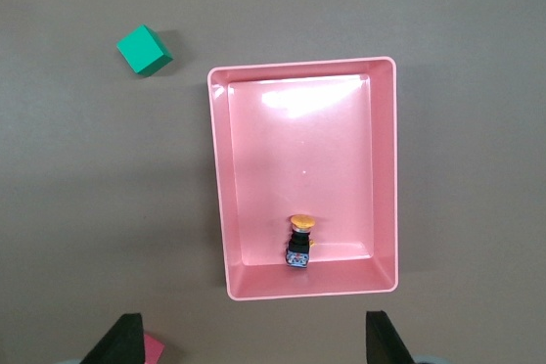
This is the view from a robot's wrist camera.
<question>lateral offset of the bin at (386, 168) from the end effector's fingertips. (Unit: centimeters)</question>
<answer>I'd say 16.6 cm to the right.</answer>
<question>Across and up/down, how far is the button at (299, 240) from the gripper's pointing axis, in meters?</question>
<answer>Move 0.046 m to the right and 0.086 m down.</answer>
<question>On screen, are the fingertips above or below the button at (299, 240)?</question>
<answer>In the photo, the fingertips are below the button at (299, 240).</answer>
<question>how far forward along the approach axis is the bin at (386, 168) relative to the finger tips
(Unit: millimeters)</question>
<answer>Approx. 377 mm.</answer>
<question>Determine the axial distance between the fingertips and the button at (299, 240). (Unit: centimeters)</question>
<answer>42.7 cm or so.</answer>
